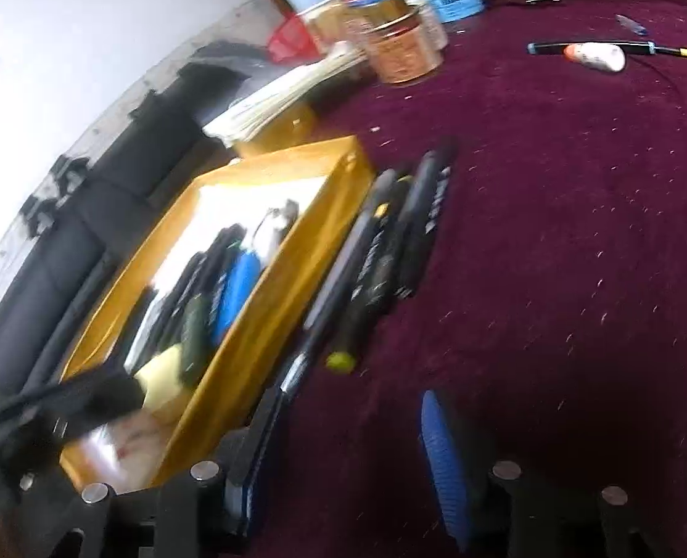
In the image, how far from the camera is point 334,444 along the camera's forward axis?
6.81 inches

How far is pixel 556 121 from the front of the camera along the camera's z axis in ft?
0.786

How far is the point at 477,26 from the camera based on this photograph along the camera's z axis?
1.414 feet

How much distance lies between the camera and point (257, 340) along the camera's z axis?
0.675ft

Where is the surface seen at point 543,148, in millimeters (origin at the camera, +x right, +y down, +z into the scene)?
(140, -94, 229)

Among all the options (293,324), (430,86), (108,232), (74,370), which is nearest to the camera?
(293,324)

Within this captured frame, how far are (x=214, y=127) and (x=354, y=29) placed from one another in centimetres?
23.3

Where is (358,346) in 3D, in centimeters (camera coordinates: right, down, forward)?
(0.8, 3.6, 19.8)

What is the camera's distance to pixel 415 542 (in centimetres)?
12.6

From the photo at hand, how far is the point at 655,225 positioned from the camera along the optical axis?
0.153 metres

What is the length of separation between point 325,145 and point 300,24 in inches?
40.60

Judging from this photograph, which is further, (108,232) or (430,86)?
(108,232)

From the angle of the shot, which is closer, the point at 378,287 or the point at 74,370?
the point at 378,287

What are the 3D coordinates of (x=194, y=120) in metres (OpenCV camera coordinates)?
(-0.538, -0.580, 1.218)

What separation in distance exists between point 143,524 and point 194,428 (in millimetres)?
120

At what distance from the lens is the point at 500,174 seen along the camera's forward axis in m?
0.235

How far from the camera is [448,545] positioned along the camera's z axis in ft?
0.392

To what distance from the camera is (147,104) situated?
1210mm

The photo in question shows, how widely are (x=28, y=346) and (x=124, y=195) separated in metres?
0.590

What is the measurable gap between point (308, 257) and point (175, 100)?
4.357ft

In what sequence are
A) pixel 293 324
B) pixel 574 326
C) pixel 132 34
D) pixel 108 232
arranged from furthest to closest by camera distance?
pixel 132 34 > pixel 108 232 > pixel 293 324 > pixel 574 326

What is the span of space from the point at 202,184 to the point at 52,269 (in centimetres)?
91.7

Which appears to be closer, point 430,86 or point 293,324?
point 293,324
